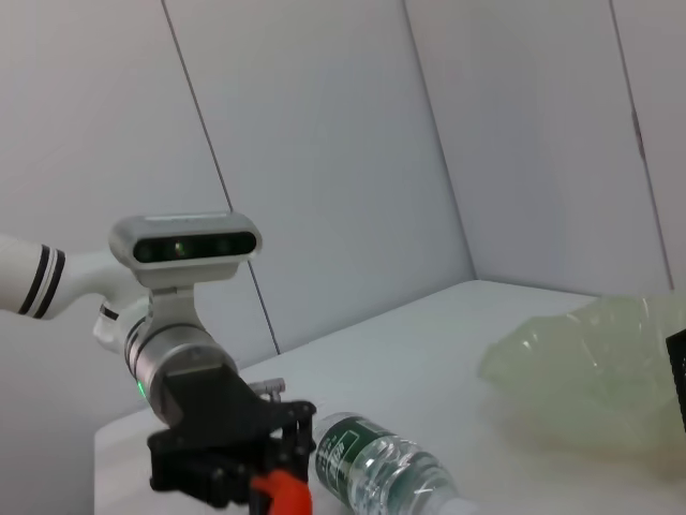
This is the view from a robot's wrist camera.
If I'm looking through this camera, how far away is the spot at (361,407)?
25.9 inches.

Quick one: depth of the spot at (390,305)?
39.0 inches.

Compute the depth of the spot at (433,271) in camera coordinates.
39.9 inches.

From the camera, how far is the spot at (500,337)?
29.2 inches.

